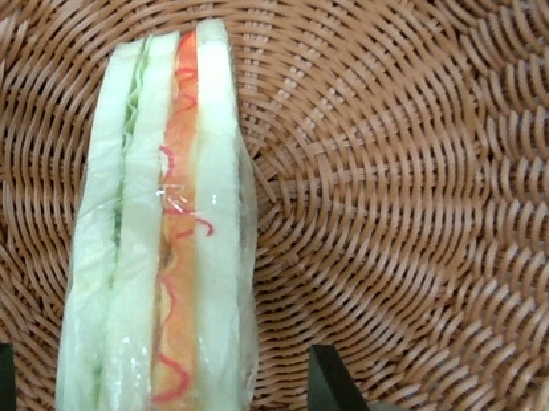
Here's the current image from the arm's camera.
From the camera's perspective on the wrist, up or down to point at the sandwich at (x=161, y=261)?

Seen from the hand camera, aiming at the sandwich at (x=161, y=261) calls for a shift up.

What is the remaining forward travel for the fingers to reach the basket at (x=413, y=129)? Round it.

Moving straight along its axis, the tool tip reaches the level of the basket at (x=413, y=129) after 6 cm.

Using the camera on the wrist, should the hand be nudged up or down to point right at the basket at (x=413, y=129)?

To point straight at the basket at (x=413, y=129), the robot's hand shifts in its camera picture up.

lateral offset of the basket at (x=413, y=129) from the gripper fingers? Round it.

Laterally, the basket at (x=413, y=129) lies away from the gripper tips by 10 cm to the right.

